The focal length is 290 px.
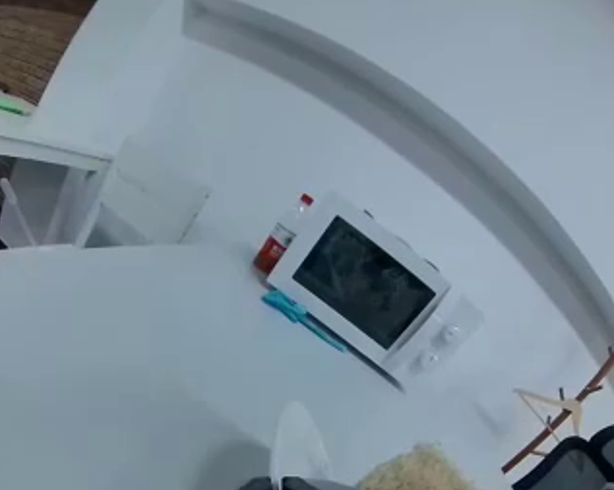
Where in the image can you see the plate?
(297,448)

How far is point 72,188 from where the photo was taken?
1023 millimetres

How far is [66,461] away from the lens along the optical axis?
92 mm

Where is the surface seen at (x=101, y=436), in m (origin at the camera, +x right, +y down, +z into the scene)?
(-0.120, 0.105, 0.119)

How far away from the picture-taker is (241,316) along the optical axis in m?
0.42

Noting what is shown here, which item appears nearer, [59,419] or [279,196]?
[59,419]

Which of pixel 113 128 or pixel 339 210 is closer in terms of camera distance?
pixel 339 210

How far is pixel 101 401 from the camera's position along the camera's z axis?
0.14 metres

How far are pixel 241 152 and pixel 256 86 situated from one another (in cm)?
27.1

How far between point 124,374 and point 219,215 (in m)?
1.00

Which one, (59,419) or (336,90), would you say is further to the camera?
(336,90)

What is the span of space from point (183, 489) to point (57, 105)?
1556mm

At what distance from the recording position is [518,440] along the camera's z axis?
999 millimetres

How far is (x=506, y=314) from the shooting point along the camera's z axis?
3.388 feet

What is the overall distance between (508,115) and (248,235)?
100.5 cm

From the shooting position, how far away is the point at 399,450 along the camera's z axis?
1.094 ft

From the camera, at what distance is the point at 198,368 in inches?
9.40

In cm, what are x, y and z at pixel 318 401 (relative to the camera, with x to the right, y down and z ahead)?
(1.8, 19.1, 32.3)
